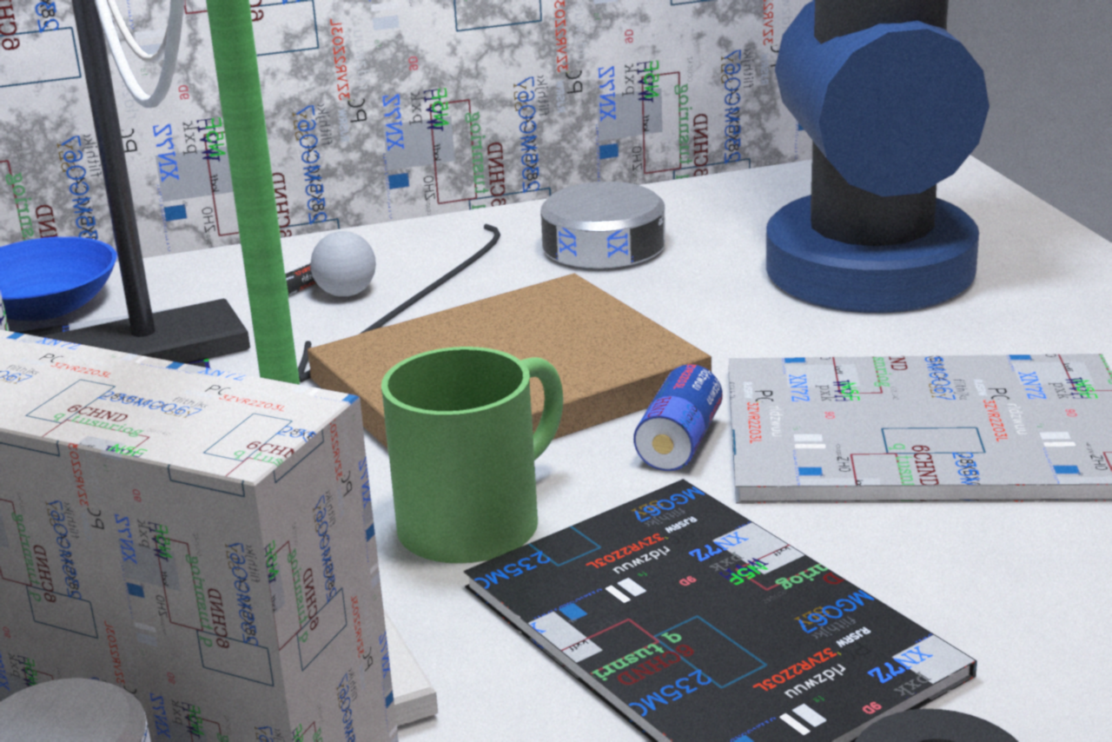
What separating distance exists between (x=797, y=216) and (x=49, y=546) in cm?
65.7

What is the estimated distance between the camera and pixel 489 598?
76.4 cm

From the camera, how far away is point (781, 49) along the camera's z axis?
3.487 feet

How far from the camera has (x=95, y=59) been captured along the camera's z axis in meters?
0.932

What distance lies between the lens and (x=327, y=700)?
538 millimetres

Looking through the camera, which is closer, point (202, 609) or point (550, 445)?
point (202, 609)

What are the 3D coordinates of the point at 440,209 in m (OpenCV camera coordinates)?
(-0.095, -0.132, 1.355)

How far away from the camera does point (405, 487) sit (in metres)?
0.792

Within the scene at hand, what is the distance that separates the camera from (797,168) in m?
1.265

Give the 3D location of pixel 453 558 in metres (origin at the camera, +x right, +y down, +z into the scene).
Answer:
(-0.050, 0.090, 0.797)

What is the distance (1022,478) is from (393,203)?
2.167ft

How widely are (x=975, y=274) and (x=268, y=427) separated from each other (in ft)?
2.154

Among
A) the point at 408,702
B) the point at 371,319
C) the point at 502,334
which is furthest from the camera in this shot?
the point at 371,319

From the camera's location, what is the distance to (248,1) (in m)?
0.581

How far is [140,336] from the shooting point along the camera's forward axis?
1.010 meters

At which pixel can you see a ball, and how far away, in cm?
(343,263), 106.3 cm

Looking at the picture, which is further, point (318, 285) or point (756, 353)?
point (318, 285)

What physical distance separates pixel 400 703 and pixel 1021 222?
65.1 centimetres

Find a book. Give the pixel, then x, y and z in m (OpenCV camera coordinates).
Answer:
(714, 626), at (0.070, 0.112, 0.727)
